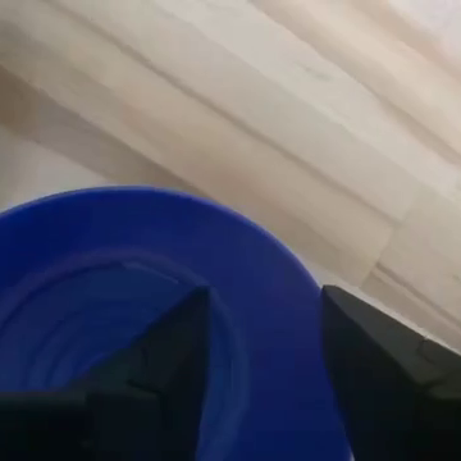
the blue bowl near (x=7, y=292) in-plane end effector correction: 7 centimeters left and 0 centimeters up.
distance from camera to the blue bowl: 11 centimeters.
